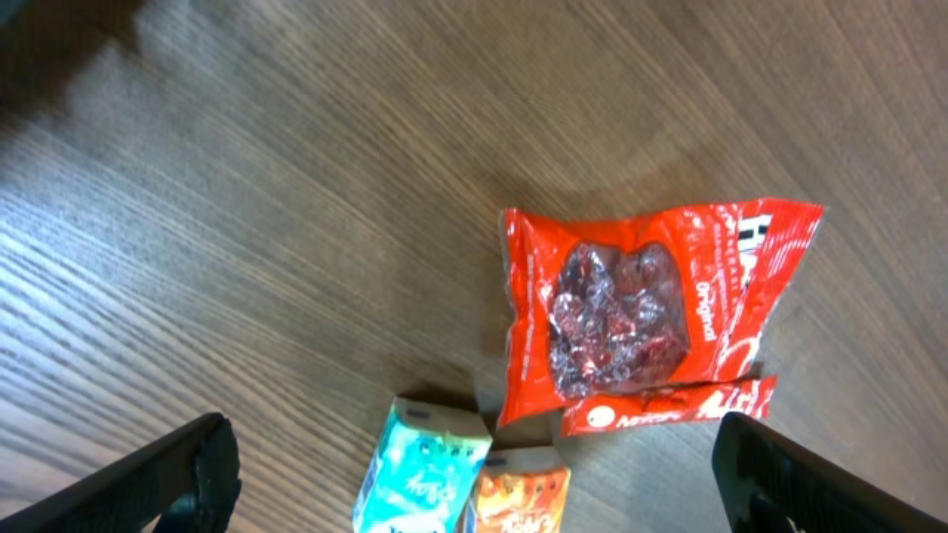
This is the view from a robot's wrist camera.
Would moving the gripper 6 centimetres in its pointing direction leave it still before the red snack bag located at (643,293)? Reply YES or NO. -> YES
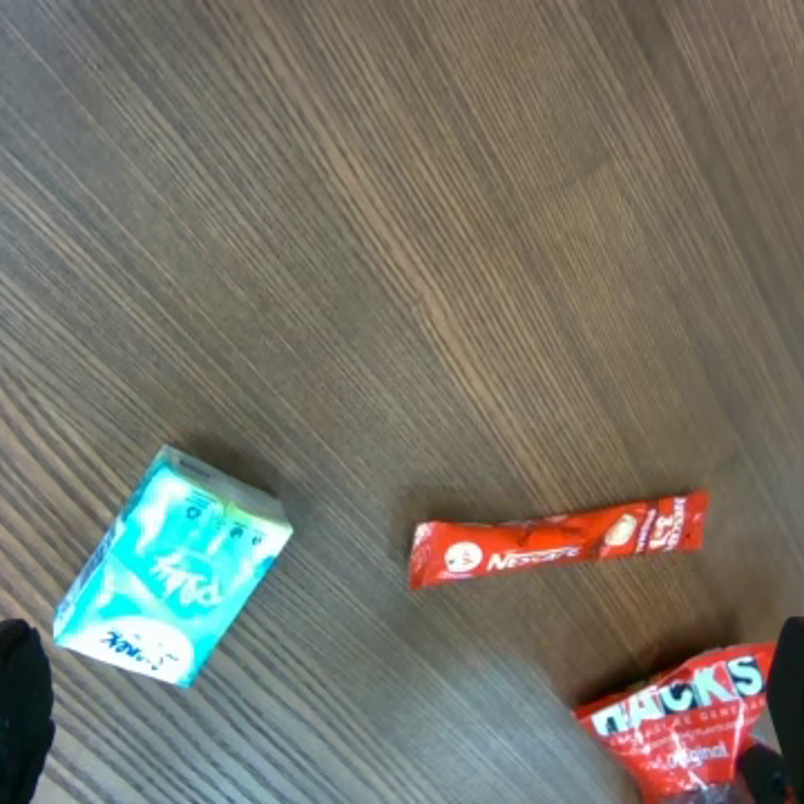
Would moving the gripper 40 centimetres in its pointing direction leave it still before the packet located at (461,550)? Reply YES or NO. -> NO
